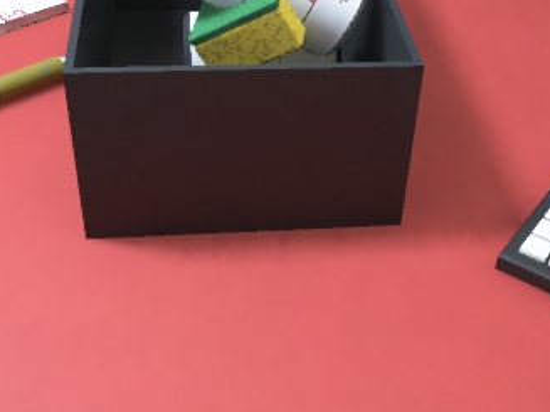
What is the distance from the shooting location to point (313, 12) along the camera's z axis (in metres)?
0.561

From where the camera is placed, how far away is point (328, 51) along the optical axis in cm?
58.1

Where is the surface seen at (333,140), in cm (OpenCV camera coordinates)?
(3.5, -3.9, 53.2)

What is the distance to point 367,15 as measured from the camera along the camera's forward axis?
0.635m

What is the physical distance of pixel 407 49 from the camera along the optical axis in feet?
1.706

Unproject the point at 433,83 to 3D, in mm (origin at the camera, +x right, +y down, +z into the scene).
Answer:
(128, -99, 717)

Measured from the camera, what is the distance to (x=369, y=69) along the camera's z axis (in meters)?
0.503

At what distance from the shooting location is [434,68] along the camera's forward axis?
2.412 feet

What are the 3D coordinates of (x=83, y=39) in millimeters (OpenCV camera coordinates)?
(-115, -100, 543)

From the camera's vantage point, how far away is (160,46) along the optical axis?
2.439 feet

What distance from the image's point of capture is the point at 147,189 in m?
0.543

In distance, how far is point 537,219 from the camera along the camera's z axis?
1.861 feet
